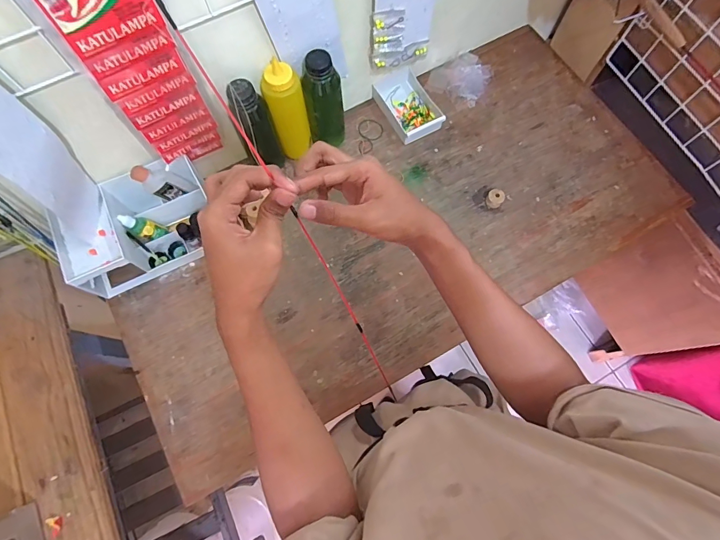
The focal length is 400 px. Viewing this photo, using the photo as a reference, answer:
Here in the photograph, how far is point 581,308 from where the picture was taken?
134.9 cm

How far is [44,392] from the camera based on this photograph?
552mm

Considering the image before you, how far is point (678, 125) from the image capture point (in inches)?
28.64

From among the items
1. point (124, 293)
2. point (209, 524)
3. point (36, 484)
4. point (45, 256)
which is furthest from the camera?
point (209, 524)

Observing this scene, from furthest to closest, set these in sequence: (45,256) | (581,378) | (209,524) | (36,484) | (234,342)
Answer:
(209,524) > (45,256) > (36,484) > (581,378) > (234,342)

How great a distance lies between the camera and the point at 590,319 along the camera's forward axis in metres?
1.333

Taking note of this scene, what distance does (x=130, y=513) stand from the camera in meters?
1.193

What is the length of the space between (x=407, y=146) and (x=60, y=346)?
0.652 m

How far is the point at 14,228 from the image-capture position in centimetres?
56.3

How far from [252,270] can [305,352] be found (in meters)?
0.373

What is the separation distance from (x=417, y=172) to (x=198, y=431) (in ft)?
1.889

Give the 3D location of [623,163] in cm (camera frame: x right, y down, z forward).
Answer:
(48.5, -19.6, 72.9)

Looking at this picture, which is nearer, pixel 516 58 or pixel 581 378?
pixel 581 378

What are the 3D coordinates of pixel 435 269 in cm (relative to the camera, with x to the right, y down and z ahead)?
(7.3, -0.1, 38.2)

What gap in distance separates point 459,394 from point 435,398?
3.4cm

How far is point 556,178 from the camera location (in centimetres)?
73.3

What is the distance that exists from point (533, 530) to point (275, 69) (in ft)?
2.006

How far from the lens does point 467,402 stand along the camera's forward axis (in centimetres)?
51.4

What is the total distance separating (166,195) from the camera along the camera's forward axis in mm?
655

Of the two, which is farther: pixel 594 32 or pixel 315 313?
pixel 594 32

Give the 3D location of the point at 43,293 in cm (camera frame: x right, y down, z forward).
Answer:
(-47.4, 3.6, 59.3)

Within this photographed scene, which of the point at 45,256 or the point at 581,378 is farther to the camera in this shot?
the point at 45,256

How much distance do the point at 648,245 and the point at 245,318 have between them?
97.4 centimetres
